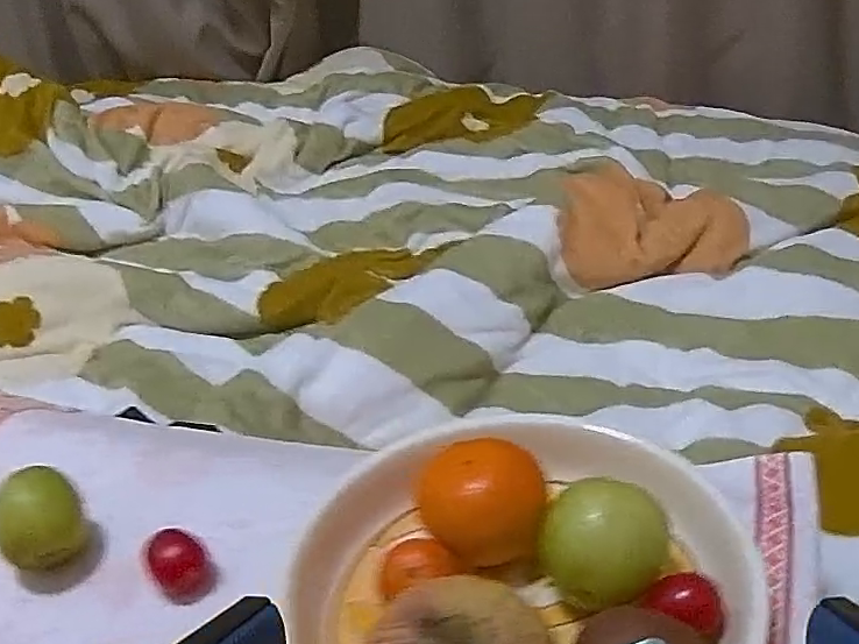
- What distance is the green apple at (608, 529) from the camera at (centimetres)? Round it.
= 35
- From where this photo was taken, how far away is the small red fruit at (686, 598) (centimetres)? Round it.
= 34
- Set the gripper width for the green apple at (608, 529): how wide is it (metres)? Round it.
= 0.05
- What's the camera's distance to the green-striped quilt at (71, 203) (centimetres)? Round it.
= 103
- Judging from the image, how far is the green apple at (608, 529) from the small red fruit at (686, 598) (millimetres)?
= 42
